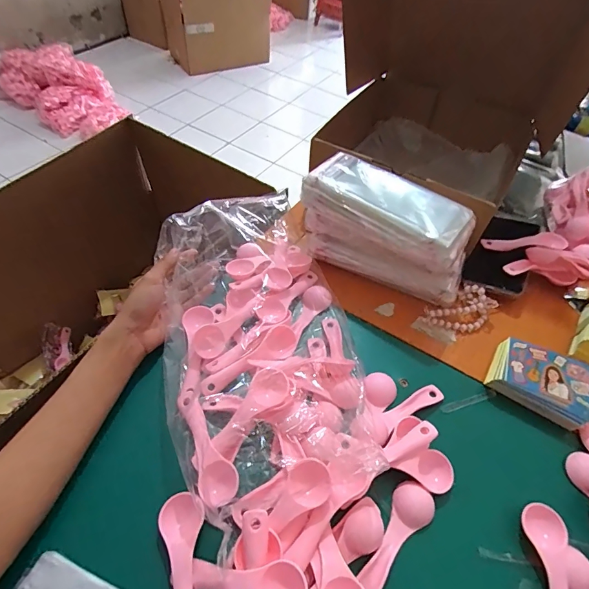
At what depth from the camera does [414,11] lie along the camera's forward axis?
0.579 meters

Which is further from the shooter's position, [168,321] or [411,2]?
[411,2]

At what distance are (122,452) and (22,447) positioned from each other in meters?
0.079

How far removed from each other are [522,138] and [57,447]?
2.279ft

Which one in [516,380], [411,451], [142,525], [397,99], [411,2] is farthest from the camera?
[397,99]

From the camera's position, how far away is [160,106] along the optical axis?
225.7cm

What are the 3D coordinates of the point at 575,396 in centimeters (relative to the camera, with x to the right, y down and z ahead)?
(29.0, 10.5, 40.3)

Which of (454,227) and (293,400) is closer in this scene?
(293,400)

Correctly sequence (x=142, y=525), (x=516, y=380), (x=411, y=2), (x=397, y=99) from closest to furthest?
(x=142, y=525) → (x=516, y=380) → (x=411, y=2) → (x=397, y=99)

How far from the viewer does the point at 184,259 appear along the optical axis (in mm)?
488

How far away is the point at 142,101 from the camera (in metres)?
2.266

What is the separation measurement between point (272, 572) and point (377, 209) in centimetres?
35.5

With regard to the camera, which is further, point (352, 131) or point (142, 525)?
point (352, 131)

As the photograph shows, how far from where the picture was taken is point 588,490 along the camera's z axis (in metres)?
0.363

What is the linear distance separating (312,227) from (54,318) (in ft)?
2.053

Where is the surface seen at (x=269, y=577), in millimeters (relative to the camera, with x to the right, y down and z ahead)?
(-18, 204, 282)

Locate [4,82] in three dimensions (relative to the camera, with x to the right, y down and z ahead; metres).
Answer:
(-1.499, -1.098, 2.021)

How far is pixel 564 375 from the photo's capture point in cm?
41.8

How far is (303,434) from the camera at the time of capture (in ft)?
1.197

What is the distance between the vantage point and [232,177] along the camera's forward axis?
90.7cm

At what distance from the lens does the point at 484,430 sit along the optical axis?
1.330 ft

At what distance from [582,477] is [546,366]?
10.9cm

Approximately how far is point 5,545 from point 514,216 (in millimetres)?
707
